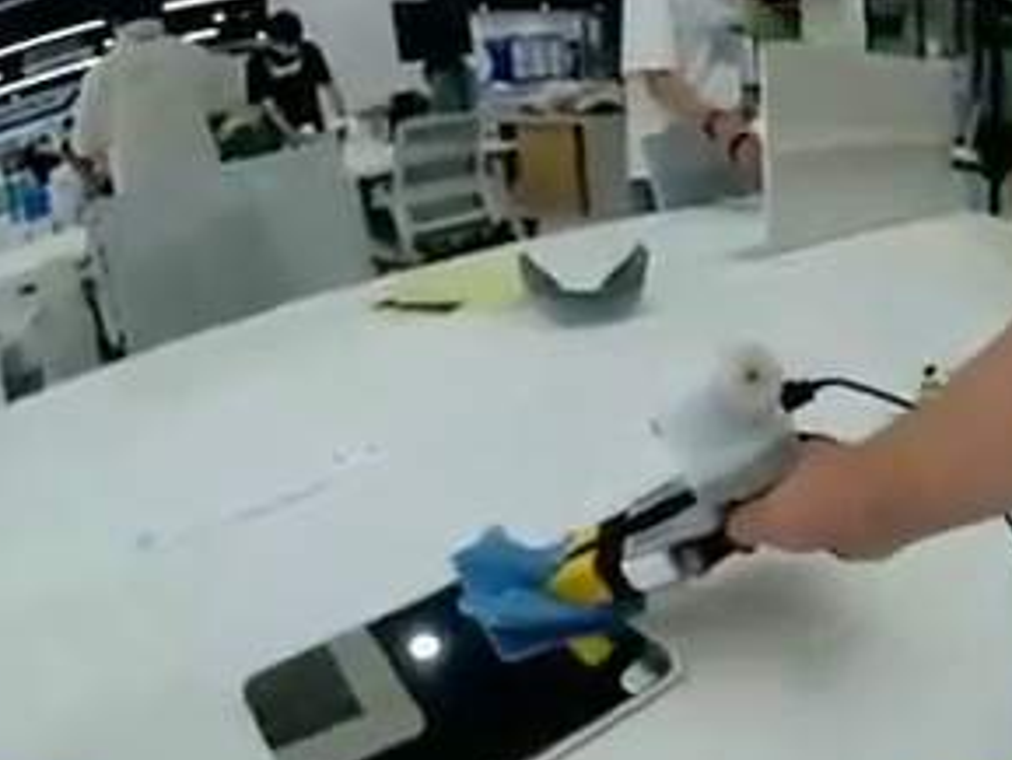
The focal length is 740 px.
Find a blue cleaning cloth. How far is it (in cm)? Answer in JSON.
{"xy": [502, 572], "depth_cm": 48.1}
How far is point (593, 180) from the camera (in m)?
4.44
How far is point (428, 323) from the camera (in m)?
1.01
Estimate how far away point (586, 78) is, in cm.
539.1
